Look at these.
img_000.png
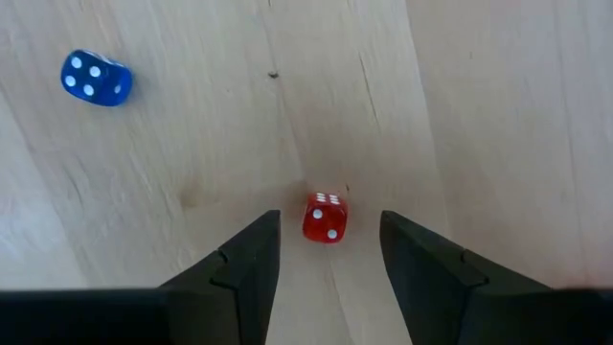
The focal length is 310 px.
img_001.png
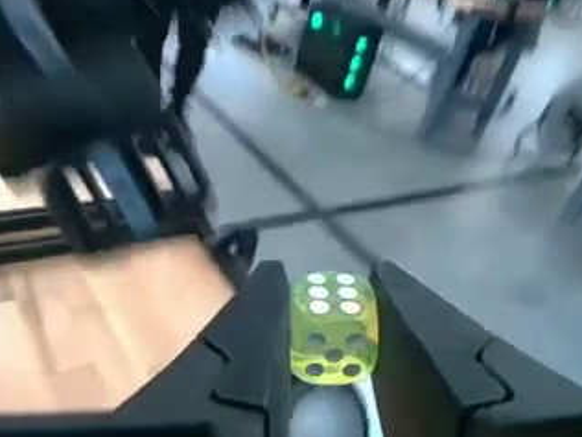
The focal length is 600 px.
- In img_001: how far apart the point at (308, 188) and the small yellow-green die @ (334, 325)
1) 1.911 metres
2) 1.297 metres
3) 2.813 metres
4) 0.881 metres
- 3
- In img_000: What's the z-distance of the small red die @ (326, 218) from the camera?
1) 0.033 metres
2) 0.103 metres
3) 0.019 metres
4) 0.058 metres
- 2
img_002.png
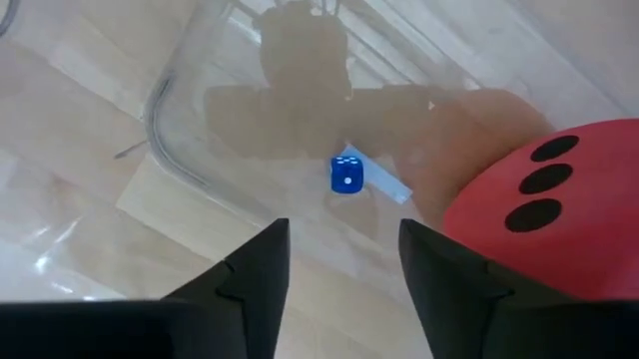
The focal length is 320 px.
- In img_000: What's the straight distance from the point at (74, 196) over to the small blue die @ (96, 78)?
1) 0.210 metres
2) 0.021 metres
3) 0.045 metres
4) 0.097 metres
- 3
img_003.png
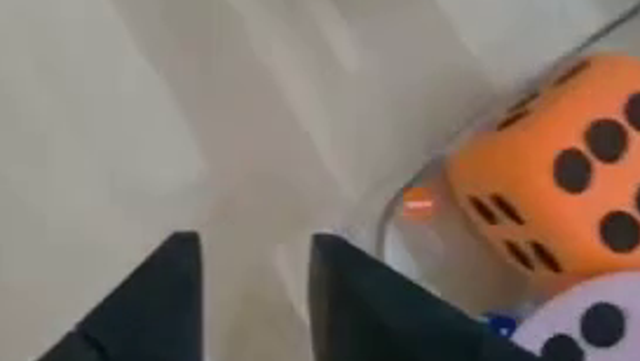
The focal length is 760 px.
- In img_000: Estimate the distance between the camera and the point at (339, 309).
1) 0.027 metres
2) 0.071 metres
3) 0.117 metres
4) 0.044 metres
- 3
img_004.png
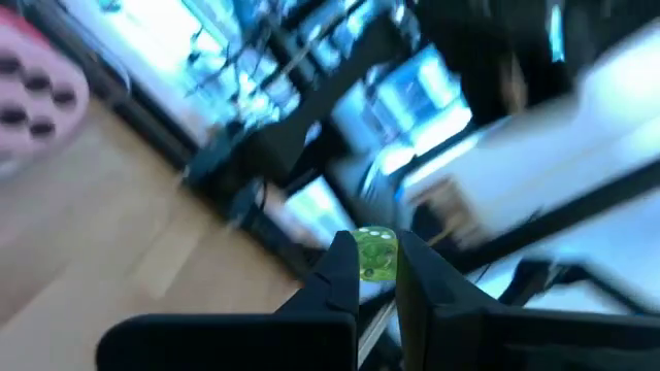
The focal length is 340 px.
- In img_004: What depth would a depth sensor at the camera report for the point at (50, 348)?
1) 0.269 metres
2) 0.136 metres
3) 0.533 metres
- 1
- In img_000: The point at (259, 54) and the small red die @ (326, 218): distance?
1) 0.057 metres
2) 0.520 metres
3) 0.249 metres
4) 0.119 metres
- 1
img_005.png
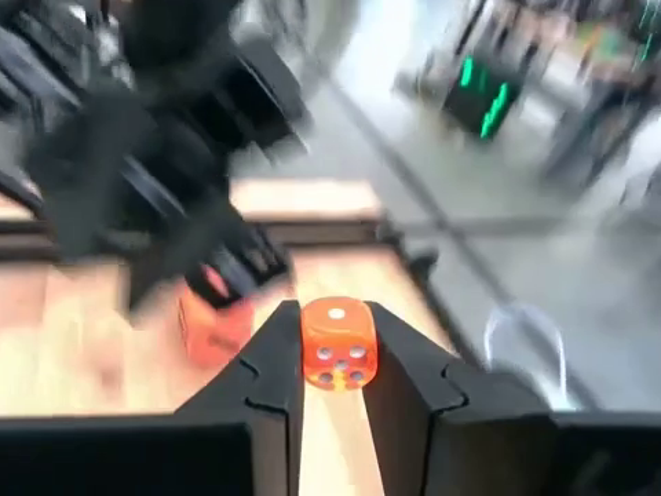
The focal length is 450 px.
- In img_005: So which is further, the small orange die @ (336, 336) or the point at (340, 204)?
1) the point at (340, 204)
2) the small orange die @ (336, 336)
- 1
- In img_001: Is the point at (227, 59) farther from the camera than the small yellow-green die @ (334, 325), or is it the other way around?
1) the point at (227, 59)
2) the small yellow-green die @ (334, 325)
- 1
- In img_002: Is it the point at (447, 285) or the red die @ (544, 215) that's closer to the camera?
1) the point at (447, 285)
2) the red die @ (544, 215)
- 1
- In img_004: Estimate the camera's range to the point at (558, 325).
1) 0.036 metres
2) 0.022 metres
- 1
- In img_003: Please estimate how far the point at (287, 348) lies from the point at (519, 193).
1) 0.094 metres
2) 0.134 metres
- 2
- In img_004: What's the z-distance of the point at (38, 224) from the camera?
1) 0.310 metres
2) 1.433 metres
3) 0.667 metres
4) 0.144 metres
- 1
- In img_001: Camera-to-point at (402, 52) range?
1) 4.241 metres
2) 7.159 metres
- 1
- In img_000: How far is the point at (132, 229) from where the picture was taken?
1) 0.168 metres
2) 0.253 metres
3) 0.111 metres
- 3
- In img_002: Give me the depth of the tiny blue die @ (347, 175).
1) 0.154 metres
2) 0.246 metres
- 1
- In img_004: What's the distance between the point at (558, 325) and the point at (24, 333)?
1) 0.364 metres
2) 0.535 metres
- 1
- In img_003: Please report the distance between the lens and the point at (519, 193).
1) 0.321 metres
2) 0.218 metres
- 1
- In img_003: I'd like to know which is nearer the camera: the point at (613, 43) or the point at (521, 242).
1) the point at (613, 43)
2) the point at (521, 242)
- 2
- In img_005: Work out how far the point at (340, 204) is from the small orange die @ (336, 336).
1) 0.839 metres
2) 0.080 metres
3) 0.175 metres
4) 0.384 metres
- 1
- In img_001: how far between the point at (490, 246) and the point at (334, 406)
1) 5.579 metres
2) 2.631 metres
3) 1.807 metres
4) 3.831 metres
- 2
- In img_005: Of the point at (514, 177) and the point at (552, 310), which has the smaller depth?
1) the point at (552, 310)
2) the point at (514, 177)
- 1
